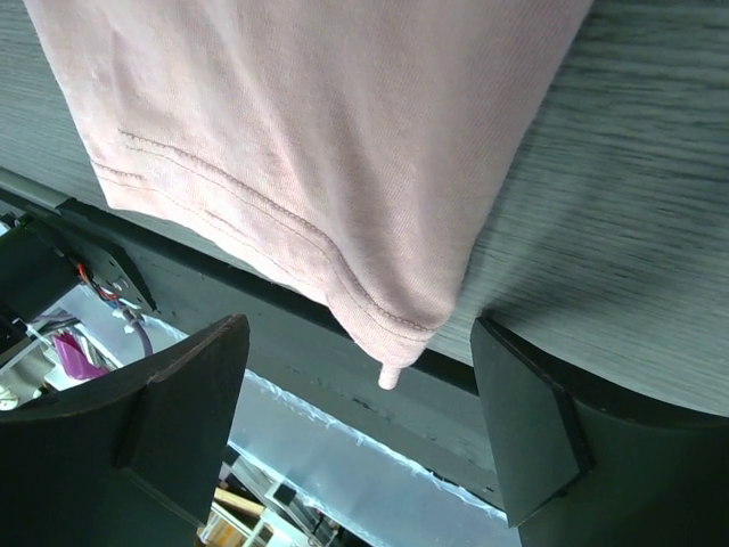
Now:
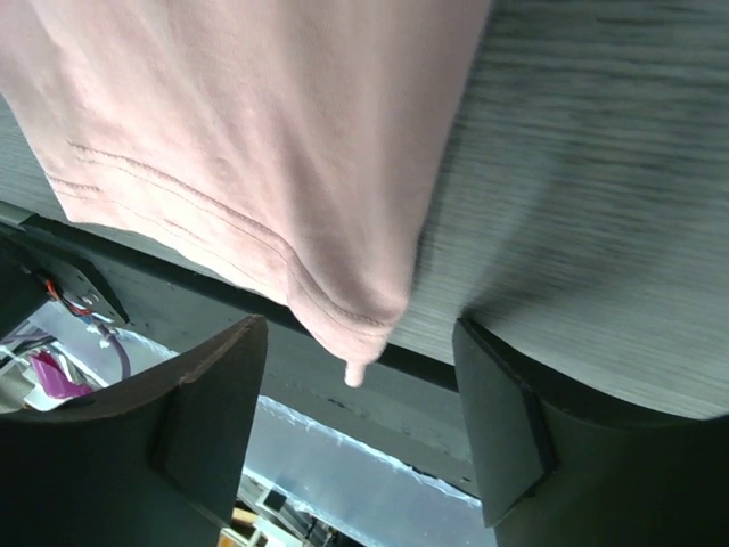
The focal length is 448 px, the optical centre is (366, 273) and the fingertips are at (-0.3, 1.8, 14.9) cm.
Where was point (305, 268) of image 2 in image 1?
[350, 268]
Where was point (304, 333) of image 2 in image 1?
[340, 333]
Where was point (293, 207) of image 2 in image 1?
[344, 206]
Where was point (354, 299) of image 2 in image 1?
[399, 302]
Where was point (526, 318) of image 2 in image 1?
[551, 322]
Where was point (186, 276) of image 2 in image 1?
[219, 268]
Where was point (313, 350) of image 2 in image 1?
[344, 349]
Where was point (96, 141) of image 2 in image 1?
[146, 130]
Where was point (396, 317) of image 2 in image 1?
[441, 323]
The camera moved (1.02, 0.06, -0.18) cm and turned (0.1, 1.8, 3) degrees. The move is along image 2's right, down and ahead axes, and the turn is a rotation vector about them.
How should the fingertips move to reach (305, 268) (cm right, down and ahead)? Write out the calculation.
In image 1: (350, 268)
Lens distortion: small
Corrected for the turn = (350, 268) rotated by (-0.1, -1.8, -3) degrees = (336, 270)
Shift in x = 336 - 305 = 31 px
Pixels from centre = 336 - 366 = -30 px
Depth = (focal length × move right - pixels from centre × move ahead) / shift = (448 × 1.02 - (-30) × (-0.18)) / 31 = (456.96 - 5.4) / 31 = 451.56 / 31 = 14.6 cm
Right of the camera = (x - centre x) × depth / focal length = (305 - 366) × 14.6 / 448 = -2.0 cm
Down from the camera = (y - centre y) × depth / focal length = (268 - 273) × 14.6 / 448 = -0.2 cm
Offset = (right, down, depth) - fingertips = (-2.0, -0.2, 14.6) - (-0.3, 1.8, 14.9) = (-1.7, -2.0, -0.3) cm
Between the fingers? maybe
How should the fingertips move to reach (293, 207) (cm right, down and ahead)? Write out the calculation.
In image 1: (344, 206)
Lens distortion: small
Corrected for the turn = (344, 206) rotated by (-0.1, -1.8, -3) degrees = (326, 208)
Shift in x = 326 - 293 = 33 px
Pixels from centre = 326 - 366 = -40 px
Depth = (focal length × move right - pixels from centre × move ahead) / shift = (448 × 1.02 - (-40) × (-0.18)) / 33 = (456.96 - 7.2) / 33 = 449.76 / 33 = 13.6 cm
Right of the camera = (x - centre x) × depth / focal length = (293 - 366) × 13.6 / 448 = -2.2 cm
Down from the camera = (y - centre y) × depth / focal length = (207 - 273) × 13.6 / 448 = -2.0 cm
Offset = (right, down, depth) - fingertips = (-2.2, -2.0, 13.6) - (-0.3, 1.8, 14.9) = (-1.9, -3.8, -1.3) cm
Between the fingers? no
